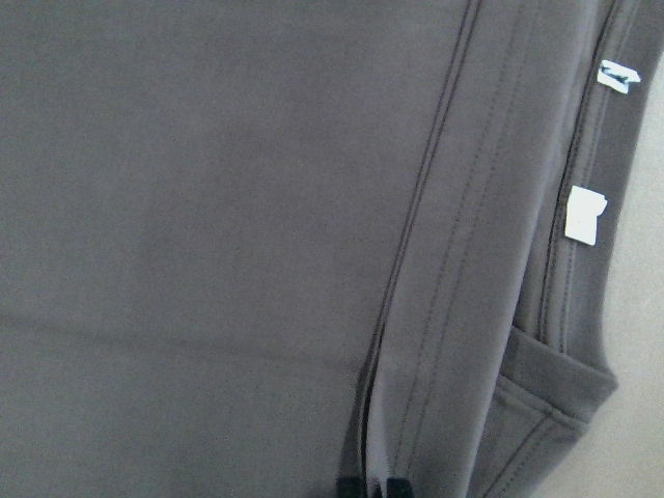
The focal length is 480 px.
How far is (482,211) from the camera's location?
0.166 meters

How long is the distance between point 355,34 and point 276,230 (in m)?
0.076

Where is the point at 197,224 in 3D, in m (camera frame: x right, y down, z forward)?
(-0.047, -0.008, 0.165)

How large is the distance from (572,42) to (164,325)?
0.569 ft

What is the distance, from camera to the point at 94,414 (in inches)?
6.26

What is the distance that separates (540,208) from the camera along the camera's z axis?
0.167 meters

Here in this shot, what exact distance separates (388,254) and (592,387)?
8.3cm

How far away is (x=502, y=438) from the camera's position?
164 mm

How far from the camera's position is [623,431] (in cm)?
16.8

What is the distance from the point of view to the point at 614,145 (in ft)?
0.571

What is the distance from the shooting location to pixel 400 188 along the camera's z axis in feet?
0.554

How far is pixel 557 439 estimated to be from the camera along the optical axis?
0.539 feet

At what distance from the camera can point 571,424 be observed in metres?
0.164

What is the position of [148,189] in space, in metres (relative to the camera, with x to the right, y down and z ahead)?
(-0.063, -0.020, 0.165)

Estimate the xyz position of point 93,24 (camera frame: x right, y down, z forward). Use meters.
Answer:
(-0.084, -0.079, 0.168)

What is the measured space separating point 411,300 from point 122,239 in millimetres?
101

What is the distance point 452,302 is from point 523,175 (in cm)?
5.0

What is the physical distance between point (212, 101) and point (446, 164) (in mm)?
85
